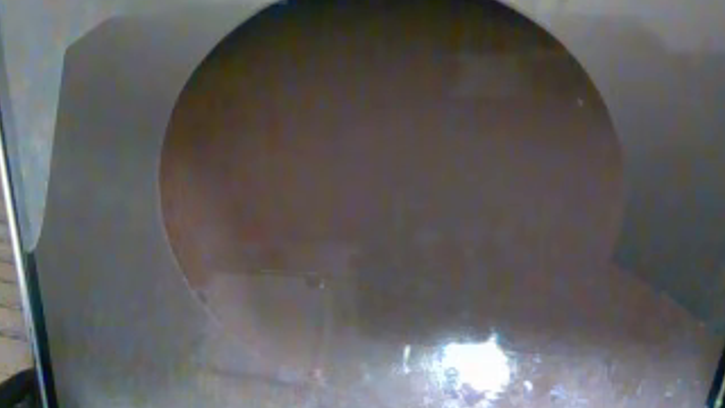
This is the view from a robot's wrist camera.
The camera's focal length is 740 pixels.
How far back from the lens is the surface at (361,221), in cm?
About 7.6 centimeters from the camera.

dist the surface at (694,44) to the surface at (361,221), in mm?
I'd say 36 millimeters.

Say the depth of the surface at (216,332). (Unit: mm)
83 millimeters.

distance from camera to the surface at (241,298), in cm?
I'd say 8.1 centimeters.

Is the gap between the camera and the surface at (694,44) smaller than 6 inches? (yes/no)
Yes.

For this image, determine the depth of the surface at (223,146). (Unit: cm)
Maybe 7.3 centimeters.

